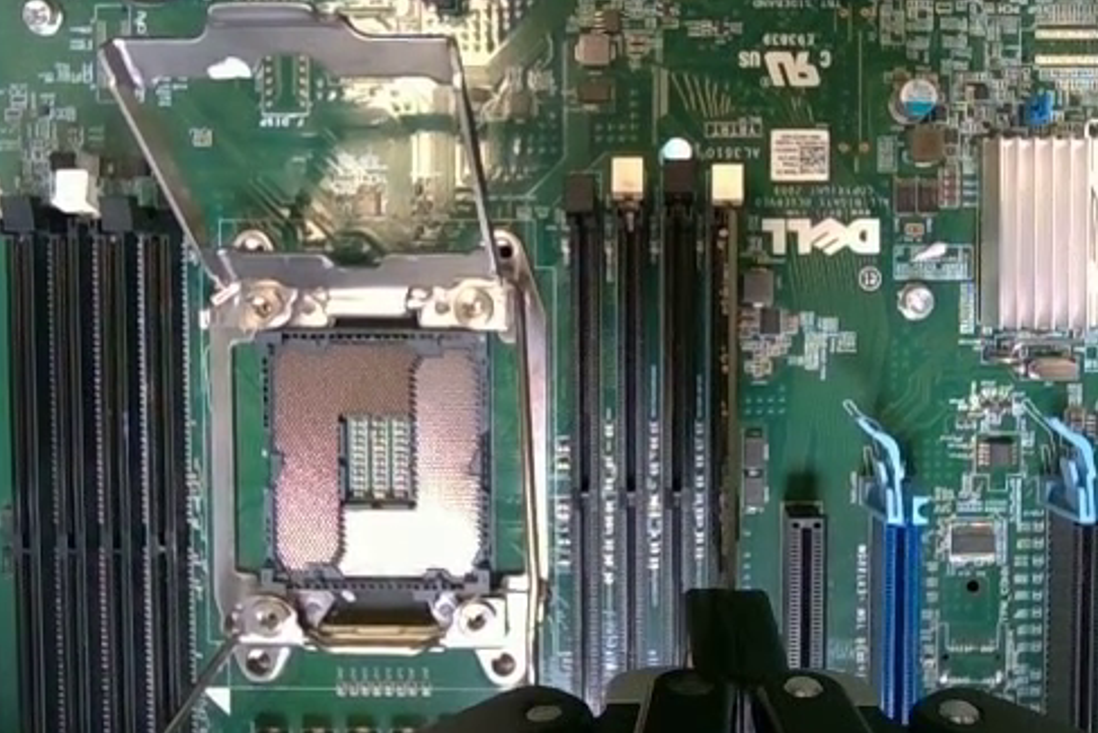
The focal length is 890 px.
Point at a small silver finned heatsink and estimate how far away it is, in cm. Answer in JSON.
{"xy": [1090, 217], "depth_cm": 19.1}
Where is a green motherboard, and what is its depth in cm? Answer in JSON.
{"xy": [837, 172], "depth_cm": 20.1}
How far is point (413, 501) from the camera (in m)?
0.20
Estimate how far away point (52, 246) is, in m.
0.20
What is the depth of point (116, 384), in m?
0.20
